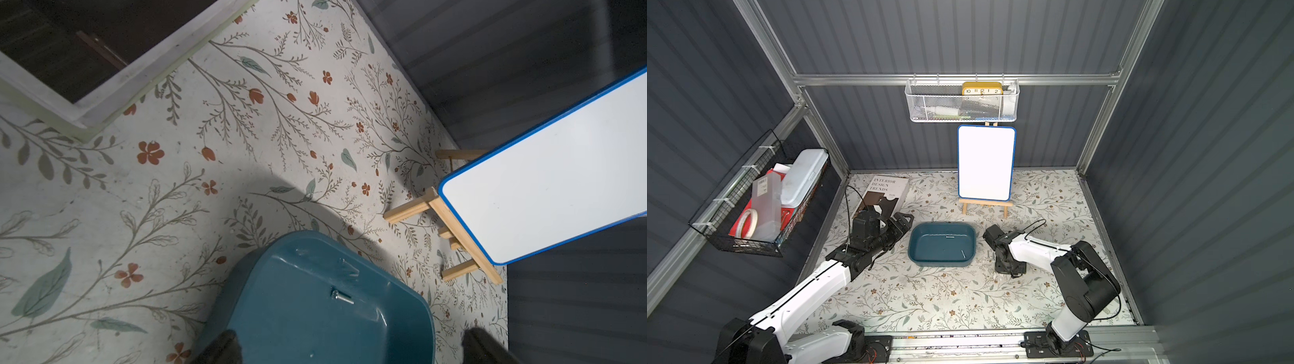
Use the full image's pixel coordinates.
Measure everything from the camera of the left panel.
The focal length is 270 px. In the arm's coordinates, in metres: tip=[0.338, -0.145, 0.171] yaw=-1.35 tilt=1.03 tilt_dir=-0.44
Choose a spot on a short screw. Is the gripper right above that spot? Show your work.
Short screw: pixel (342, 297)
Going straight down, the gripper lands at: (203, 305)
Gap right in the image ≈ 0.140 m
Gap up in the image ≈ -0.003 m
Image right, in the arm's axes = (cos(yaw), sin(yaw)) = (cos(-1.35), sin(-1.35)) = (0.219, -0.976)
Image up, in the arm's axes = (-sin(yaw), cos(yaw)) = (0.976, 0.219)
Move = gap right · image right + gap up · image up = 0.140 · (0.219, -0.976) + (-0.003) · (0.976, 0.219) = (0.028, -0.137) m
Goal = tip + move = (0.338, -0.145) + (0.028, -0.137) = (0.366, -0.282) m
Length of the move = √(0.028² + (-0.137)²) = 0.140 m
Lined up (within 0.02 m)? 0.140 ≥ 0.02, so no
